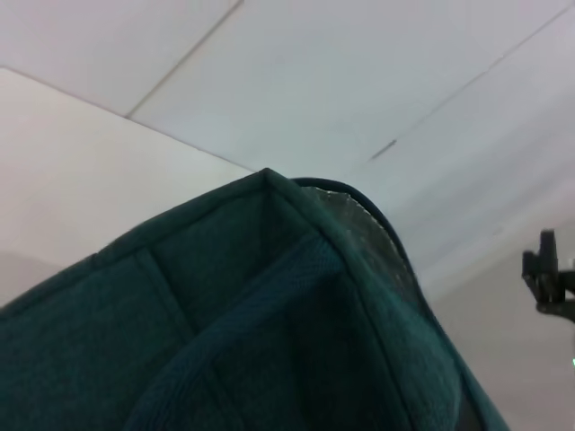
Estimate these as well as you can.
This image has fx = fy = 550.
Along the camera's viewing axis, the point at [546, 209] is 137.4 cm out.
Along the camera's viewing axis, the point at [71, 100] is 47.5 cm out.
Along the camera's viewing axis, the point at [569, 48] is 74.5 cm out.
Along the camera's viewing axis, the point at [124, 111] is 51.5 cm out.
